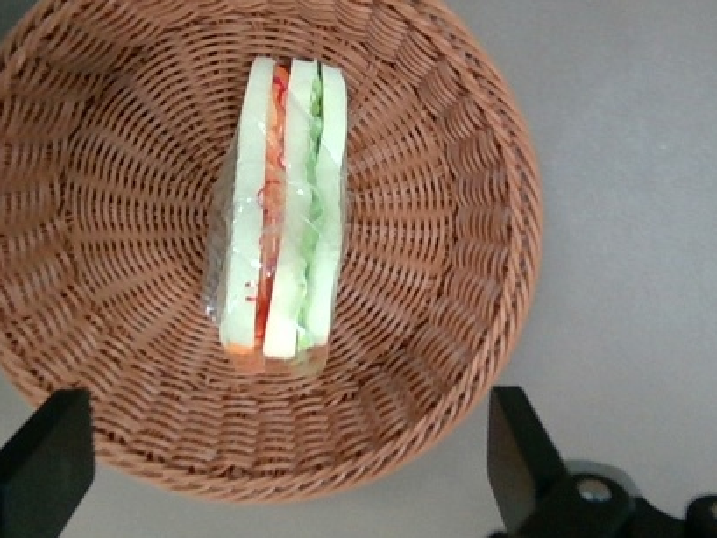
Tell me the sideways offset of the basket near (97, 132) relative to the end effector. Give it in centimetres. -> 14.0 left
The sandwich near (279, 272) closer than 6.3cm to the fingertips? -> No
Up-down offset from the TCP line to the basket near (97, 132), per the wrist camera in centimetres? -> 4.1 up
